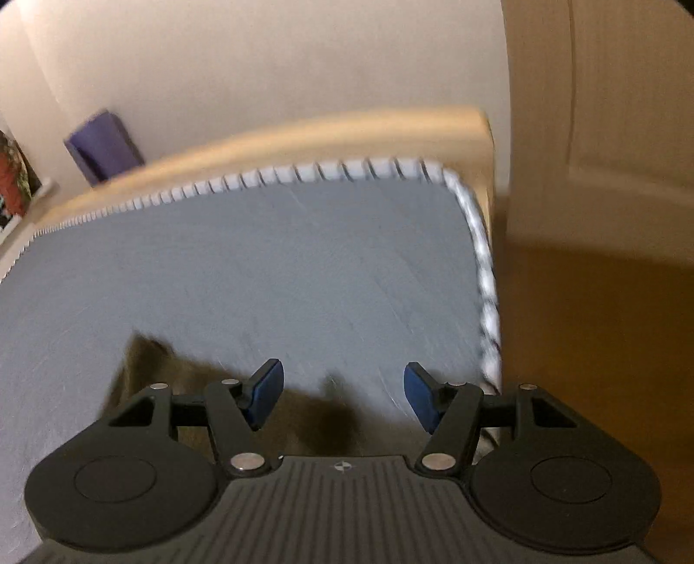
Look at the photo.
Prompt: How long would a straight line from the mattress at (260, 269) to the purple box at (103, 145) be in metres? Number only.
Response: 1.087

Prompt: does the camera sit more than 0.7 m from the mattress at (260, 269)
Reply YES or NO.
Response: NO

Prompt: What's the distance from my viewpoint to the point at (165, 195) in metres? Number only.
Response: 0.540

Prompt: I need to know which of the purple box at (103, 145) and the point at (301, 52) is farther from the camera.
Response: purple box at (103, 145)

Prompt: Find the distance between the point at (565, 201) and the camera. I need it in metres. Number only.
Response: 0.715

